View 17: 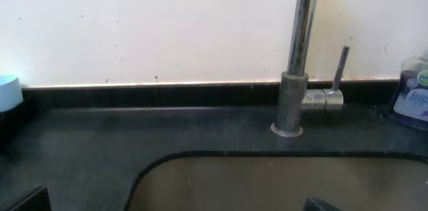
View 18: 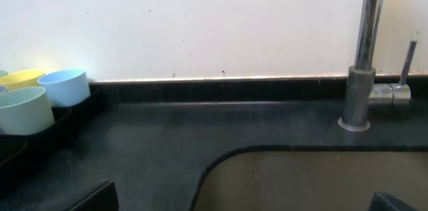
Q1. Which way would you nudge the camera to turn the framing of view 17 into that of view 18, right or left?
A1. Left.

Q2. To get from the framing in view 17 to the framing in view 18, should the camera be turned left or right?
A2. Left.

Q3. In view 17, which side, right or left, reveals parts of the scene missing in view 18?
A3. Right.

